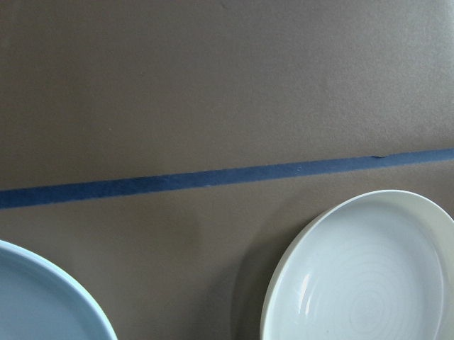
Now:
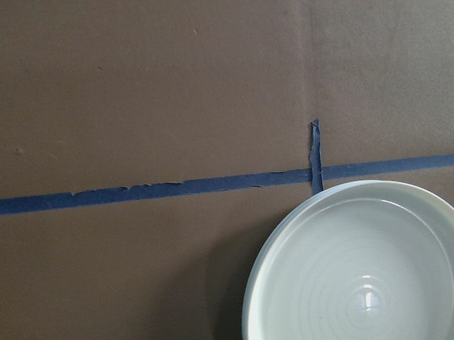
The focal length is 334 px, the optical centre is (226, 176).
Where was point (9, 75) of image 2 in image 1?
out of view
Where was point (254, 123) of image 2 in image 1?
out of view
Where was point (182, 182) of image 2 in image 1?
out of view
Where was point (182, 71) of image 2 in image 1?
out of view
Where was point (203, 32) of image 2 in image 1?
out of view
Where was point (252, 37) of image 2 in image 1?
out of view
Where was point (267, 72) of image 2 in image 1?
out of view
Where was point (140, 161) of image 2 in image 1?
out of view
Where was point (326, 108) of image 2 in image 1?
out of view
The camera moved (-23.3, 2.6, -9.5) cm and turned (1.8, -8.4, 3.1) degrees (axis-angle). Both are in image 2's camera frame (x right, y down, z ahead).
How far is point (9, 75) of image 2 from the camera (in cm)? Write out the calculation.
Same point in image 1: out of view, so can't triangulate
Depth ~ 22.1 cm
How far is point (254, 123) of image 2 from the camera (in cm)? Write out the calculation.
Same point in image 1: out of view, so can't triangulate
Depth ~ 25.1 cm
